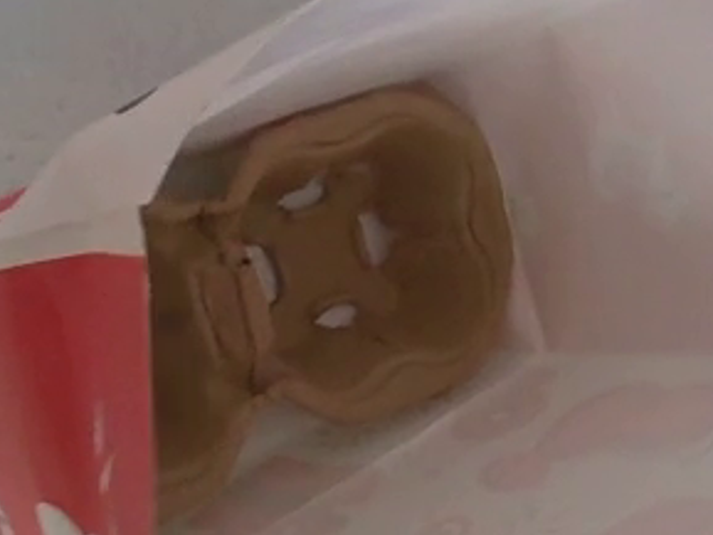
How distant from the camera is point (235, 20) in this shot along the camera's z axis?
0.36 meters

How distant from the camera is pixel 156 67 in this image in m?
0.34

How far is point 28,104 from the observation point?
1.051 ft

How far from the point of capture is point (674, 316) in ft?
0.95
